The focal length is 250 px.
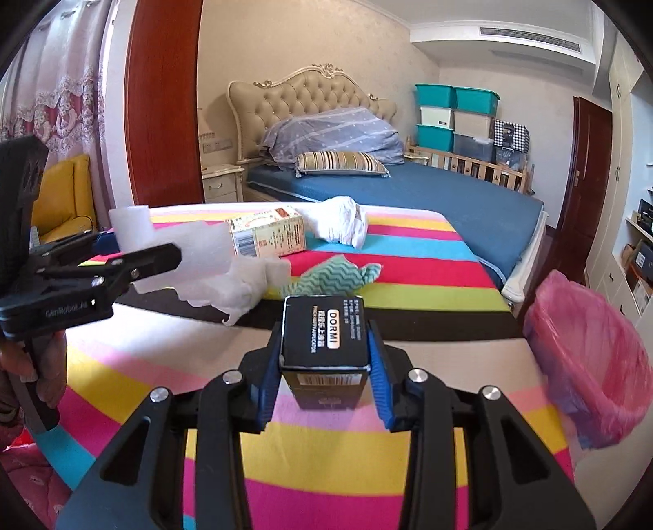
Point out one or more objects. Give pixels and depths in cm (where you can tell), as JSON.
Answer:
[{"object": "glossy black box", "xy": [325, 338], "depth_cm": 11.0}, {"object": "pink bin bag", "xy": [588, 359]}]

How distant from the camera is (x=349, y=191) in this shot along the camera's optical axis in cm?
114.0

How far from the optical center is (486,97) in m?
2.060

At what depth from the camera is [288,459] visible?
4.80 inches

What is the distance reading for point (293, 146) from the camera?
163.2 cm

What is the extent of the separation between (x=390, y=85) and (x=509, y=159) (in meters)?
1.763

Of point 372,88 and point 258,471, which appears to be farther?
point 372,88

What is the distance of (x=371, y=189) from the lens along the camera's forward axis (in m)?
1.166

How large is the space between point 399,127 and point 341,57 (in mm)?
1286

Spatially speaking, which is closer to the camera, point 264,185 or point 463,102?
point 264,185

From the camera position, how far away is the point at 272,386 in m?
0.085

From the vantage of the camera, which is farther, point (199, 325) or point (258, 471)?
point (199, 325)

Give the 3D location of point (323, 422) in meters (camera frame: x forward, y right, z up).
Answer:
(0.146, -0.002, -0.103)

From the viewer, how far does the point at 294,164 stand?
1.611 metres

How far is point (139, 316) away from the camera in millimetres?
223

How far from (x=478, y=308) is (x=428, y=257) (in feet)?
0.374

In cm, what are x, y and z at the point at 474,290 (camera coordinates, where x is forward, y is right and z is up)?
(26.9, 18.1, -2.6)

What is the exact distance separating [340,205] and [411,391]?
11.45 inches
